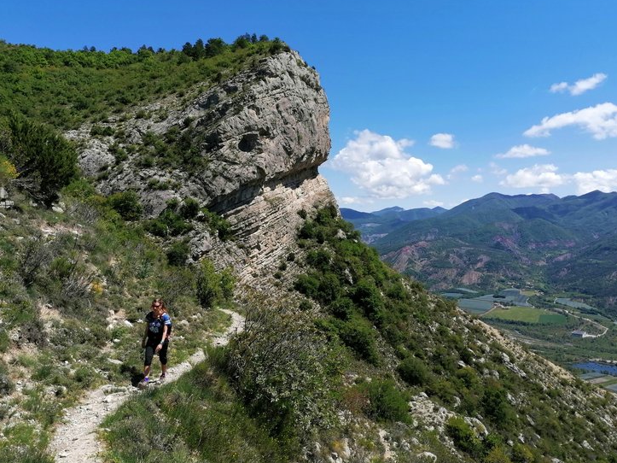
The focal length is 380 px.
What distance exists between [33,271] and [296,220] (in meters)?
21.7

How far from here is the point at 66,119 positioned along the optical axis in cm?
3105

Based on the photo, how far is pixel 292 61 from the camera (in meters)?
35.3

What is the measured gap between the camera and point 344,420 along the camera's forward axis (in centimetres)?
1507

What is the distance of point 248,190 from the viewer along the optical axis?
2865 centimetres

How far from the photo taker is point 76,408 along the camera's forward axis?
865 centimetres

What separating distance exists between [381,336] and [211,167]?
56.5ft

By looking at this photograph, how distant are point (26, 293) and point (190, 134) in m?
20.4

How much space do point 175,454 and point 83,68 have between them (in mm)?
49468

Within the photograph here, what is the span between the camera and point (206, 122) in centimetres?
2978

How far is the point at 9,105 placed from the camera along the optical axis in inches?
1255

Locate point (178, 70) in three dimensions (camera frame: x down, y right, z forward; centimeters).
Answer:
(-1704, -1372, 4022)

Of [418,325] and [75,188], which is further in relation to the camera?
[418,325]

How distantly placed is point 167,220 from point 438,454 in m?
19.9

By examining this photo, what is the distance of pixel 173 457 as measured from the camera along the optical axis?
745 cm

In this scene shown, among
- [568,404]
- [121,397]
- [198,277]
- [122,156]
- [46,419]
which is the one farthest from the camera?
[568,404]

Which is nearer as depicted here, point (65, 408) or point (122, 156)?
point (65, 408)

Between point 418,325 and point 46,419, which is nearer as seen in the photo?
point 46,419

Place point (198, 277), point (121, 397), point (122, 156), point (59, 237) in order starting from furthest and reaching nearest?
point (122, 156) > point (198, 277) > point (59, 237) > point (121, 397)

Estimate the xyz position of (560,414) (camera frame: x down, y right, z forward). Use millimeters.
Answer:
(14878, 20480, 30624)

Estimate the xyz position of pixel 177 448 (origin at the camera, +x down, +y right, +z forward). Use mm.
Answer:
(4463, -2691, 7876)

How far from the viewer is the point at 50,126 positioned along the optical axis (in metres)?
29.3

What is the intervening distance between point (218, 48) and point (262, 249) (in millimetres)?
30362
